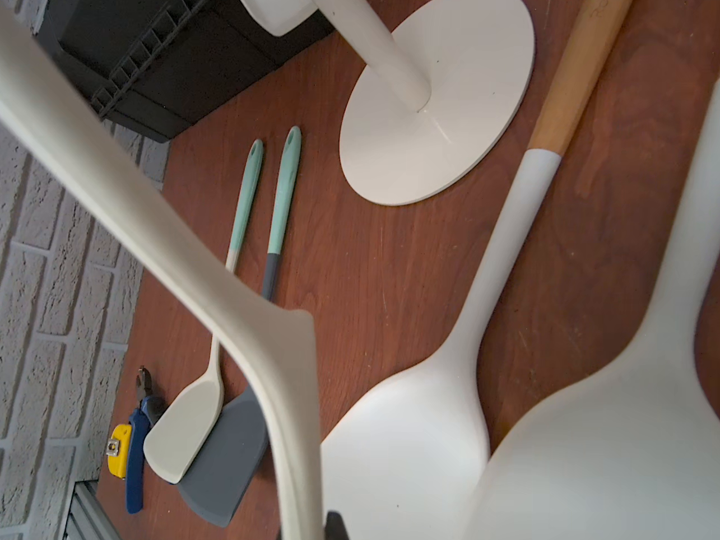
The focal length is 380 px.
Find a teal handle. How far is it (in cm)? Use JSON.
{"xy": [291, 152], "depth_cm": 33.4}
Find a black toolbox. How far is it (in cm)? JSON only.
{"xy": [157, 54], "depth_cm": 38.6}
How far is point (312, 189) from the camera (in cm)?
32.0
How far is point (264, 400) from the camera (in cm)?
6.7
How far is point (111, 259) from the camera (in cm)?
60.1
